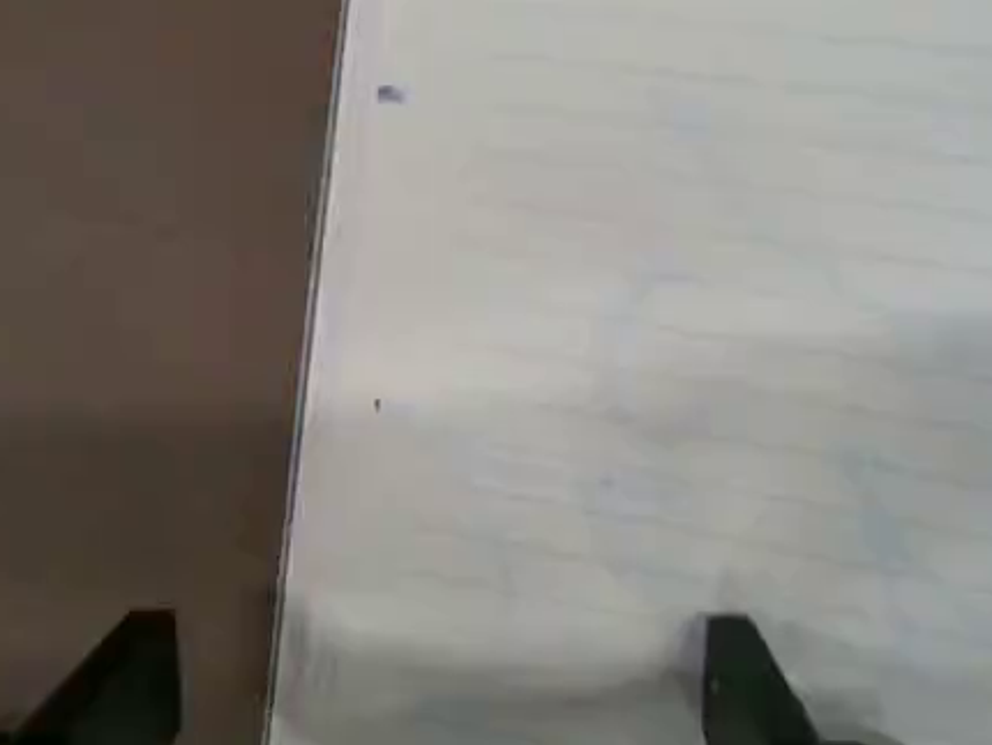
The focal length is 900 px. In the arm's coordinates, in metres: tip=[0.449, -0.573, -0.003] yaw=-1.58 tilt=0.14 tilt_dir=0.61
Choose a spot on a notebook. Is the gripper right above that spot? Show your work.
Notebook: pixel (773, 254)
Going straight down, the gripper lands at: (445, 628)
Offset right in the picture ≈ 0.054 m
Offset up in the picture ≈ 0.065 m
Picture right, in the arm's axes = (cos(yaw), sin(yaw)) = (cos(-1.58), sin(-1.58)) = (-0.009, -1.000)
Picture up, in the arm's axes = (-sin(yaw), cos(yaw)) = (1.000, -0.009)
Move = offset right × picture right + offset up × picture up = 0.054 × (-0.009, -1.000) + 0.065 × (1.000, -0.009) = (0.065, -0.055) m
New position = tip + move = (0.449, -0.573) + (0.065, -0.055) = (0.514, -0.628) m
Distance to move = √(0.065² + (-0.055)²) = 0.085 m
Lined up (within 0.02 m)? 0.085 ≥ 0.02, so no
